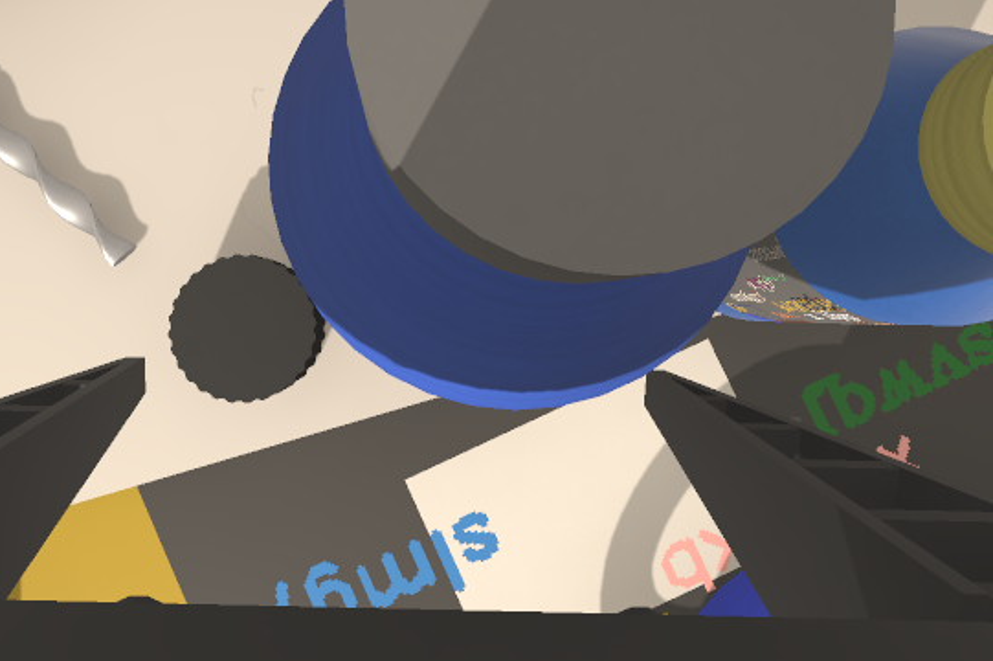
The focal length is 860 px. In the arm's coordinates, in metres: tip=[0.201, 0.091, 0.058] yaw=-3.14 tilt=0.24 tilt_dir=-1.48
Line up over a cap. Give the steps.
Cap: pixel (245, 329)
Where the gripper would land: (401, 361)
Error right in the picture ≈ -0.033 m
Error up in the picture ≈ 0.007 m
Picture right, in the arm's axes = (cos(yaw), sin(yaw)) = (cos(-3.14), sin(-3.14)) = (-1.000, -0.002)
Picture up, in the arm's axes = (-sin(yaw), cos(yaw)) = (0.002, -1.000)
Move = error right × picture right + error up × picture up = -0.033 × (-1.000, -0.002) + 0.007 × (0.002, -1.000) = (0.033, -0.007) m
New position = tip + move = (0.201, 0.091) + (0.033, -0.007) = (0.234, 0.084) m
Length of the move = √(0.033² + (-0.007)²) = 0.034 m
Lined up before moving (within 0.02 m)? 0.034 ≥ 0.02, so no
